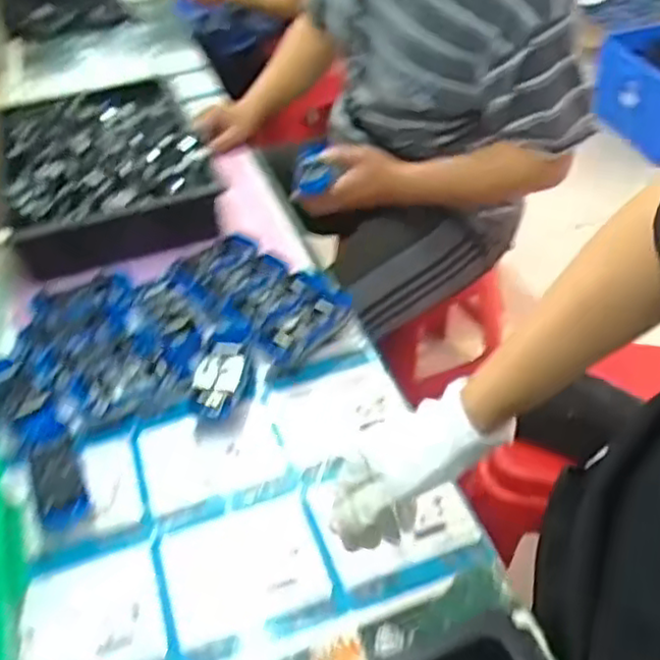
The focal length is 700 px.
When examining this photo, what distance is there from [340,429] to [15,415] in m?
0.350

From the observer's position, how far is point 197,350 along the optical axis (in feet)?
2.721

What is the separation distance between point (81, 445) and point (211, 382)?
14.9cm

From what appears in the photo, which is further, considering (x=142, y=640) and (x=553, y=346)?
(x=142, y=640)

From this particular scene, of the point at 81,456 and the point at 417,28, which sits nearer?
the point at 81,456

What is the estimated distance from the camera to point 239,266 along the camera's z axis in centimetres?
93.0

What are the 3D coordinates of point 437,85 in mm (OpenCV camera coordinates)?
(158, -361, 1039)

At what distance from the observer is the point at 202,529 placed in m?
0.670

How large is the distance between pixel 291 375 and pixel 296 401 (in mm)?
36

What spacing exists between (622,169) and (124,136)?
1.670m

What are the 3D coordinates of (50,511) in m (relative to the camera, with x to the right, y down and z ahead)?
(-0.263, 0.171, 0.661)

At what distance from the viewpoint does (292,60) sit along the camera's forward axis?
4.251ft

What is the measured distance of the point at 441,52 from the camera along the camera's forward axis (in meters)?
1.008

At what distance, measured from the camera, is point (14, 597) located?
618 millimetres

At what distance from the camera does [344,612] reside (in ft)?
1.955

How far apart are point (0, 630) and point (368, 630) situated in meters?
0.309

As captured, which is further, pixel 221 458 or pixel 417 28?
pixel 417 28

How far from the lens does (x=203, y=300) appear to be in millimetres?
883

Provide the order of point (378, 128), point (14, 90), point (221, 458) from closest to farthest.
point (221, 458) → point (378, 128) → point (14, 90)

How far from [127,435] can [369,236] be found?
633mm

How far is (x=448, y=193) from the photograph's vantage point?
41.14 inches

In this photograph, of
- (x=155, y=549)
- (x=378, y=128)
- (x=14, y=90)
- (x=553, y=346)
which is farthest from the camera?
(x=14, y=90)

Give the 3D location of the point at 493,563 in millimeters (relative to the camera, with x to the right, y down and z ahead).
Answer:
(146, 209, 626)
